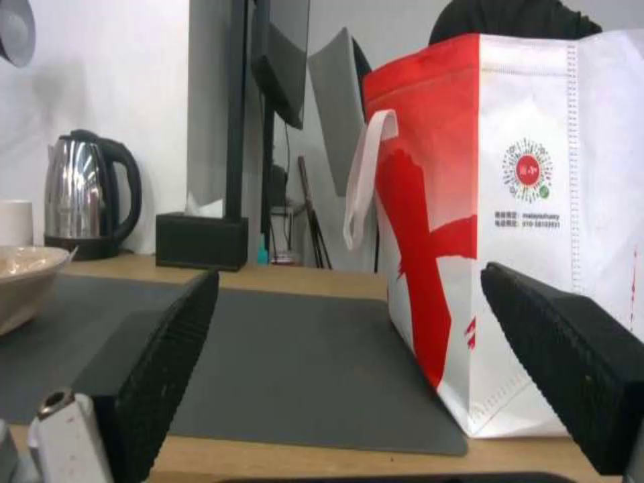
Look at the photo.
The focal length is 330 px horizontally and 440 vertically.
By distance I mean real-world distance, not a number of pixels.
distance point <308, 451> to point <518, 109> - 296 millimeters
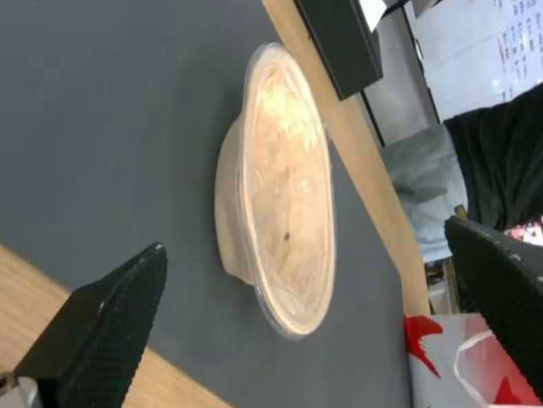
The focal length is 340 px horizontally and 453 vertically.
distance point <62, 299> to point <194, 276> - 96 millimeters
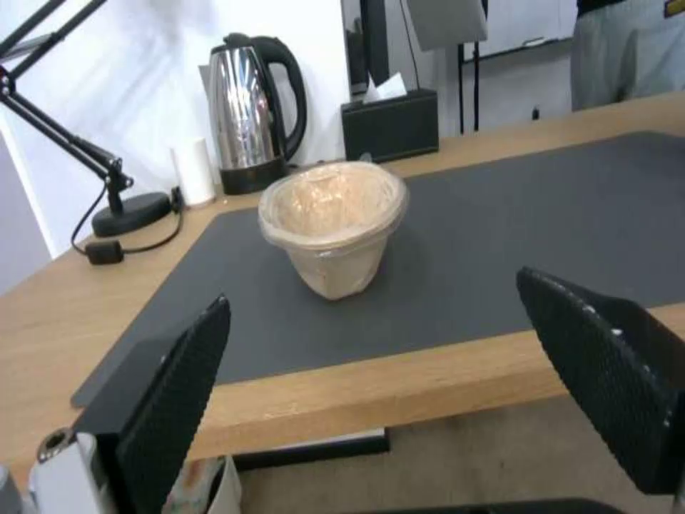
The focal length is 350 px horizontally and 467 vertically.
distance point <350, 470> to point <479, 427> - 462 millimeters
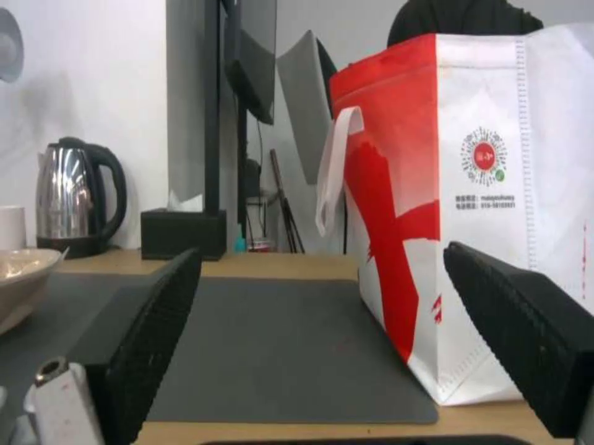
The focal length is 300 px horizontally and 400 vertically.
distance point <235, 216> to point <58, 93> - 674 millimeters
